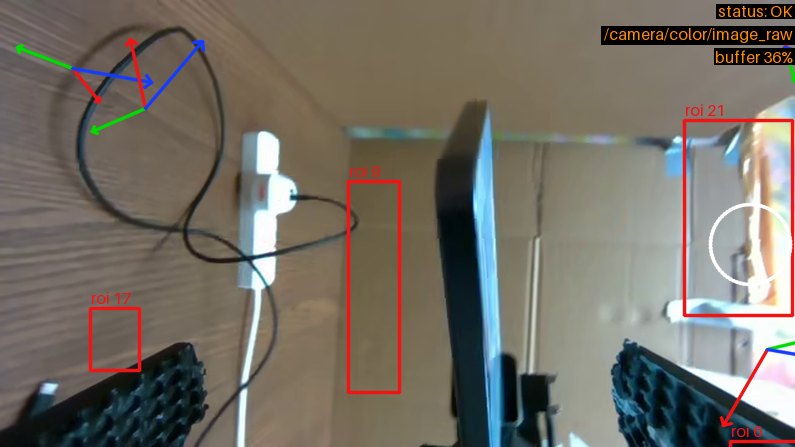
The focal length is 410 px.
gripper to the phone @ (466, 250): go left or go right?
Right
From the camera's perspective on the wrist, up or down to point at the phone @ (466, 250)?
Up
